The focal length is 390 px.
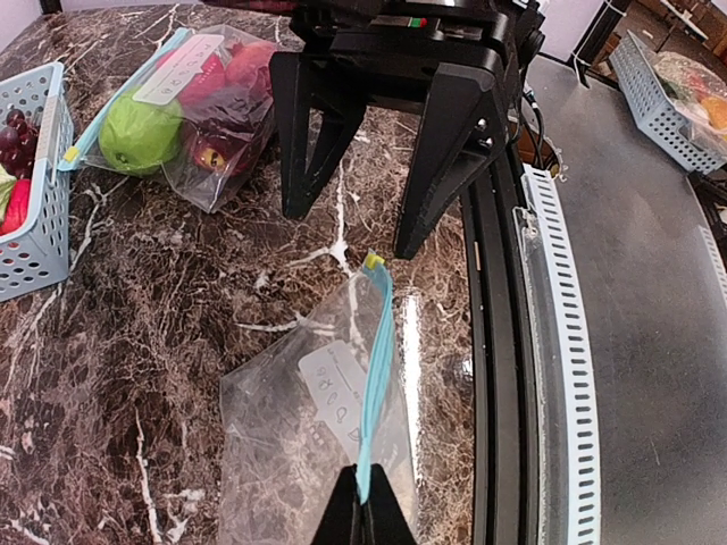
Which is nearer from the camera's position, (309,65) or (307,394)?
(309,65)

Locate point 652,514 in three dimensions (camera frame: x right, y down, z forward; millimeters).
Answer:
(284, 228, 244)

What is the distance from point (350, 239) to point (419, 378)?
0.125 m

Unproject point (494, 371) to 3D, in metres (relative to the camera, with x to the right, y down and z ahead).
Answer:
(0.111, 0.077, 0.289)

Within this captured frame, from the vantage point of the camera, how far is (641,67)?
19.72 inches

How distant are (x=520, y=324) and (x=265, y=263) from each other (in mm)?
217

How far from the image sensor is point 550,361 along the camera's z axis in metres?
0.299

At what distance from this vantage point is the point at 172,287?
0.273m

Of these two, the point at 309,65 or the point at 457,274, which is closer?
the point at 309,65

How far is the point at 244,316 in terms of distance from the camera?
27.5 centimetres

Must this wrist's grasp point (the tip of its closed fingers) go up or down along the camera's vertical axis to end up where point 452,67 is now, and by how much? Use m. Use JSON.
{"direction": "up", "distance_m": 0.127}

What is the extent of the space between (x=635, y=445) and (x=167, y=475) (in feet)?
1.288

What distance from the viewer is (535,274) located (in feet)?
1.108

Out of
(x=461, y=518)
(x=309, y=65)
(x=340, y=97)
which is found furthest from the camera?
(x=461, y=518)

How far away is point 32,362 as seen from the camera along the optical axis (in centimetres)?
22.2

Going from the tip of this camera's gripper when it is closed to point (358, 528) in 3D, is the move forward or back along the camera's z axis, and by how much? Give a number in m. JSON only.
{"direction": "back", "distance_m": 0.027}

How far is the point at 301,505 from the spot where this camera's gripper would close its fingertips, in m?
0.164

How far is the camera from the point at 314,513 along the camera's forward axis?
219 millimetres

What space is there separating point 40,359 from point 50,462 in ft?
0.258

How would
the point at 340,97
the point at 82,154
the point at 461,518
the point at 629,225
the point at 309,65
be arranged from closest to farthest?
the point at 309,65 < the point at 340,97 < the point at 461,518 < the point at 82,154 < the point at 629,225

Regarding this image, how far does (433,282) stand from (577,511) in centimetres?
23.4

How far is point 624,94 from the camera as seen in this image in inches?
22.45

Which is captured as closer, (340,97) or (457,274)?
(340,97)

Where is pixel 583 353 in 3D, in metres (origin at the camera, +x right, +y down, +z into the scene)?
(0.209, 0.072, 0.309)

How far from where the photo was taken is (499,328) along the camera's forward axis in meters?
0.307

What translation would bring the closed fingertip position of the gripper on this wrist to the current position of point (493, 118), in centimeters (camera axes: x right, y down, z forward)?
(5.4, -11.7, 5.0)

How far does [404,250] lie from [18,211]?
27.1cm
